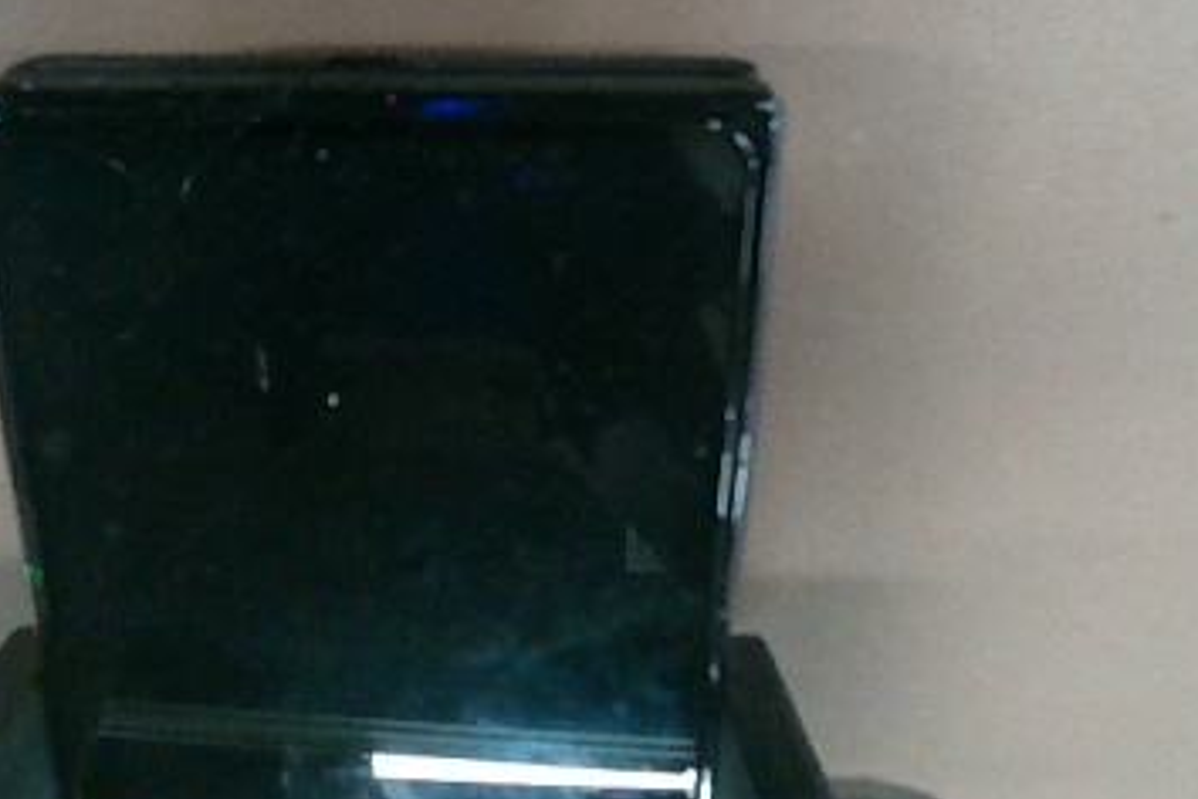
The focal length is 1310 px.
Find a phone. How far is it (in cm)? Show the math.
Position in the image: (377, 340)
Edge pixels: (25, 534), (736, 534)
Apparent span = 736 - 25 = 711 px
Actual span: about 7.0 cm
Distance = focal length * actual span / apparent span = 1310 * 7.0 / 711 = 12.9 cm
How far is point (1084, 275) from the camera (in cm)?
13.9
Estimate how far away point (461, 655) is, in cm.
13.2
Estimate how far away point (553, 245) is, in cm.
11.6
